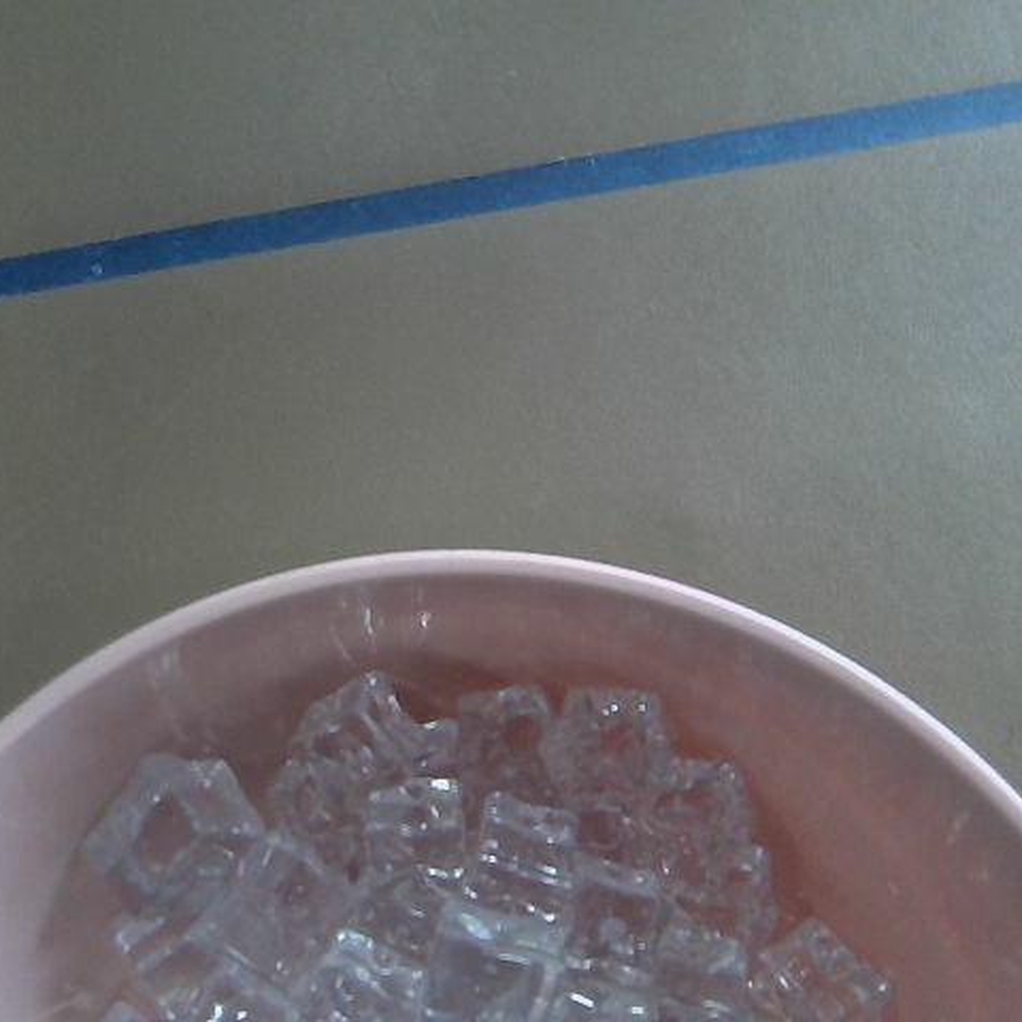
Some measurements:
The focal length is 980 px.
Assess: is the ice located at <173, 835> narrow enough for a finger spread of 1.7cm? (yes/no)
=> no
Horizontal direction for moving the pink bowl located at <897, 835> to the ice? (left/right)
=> left
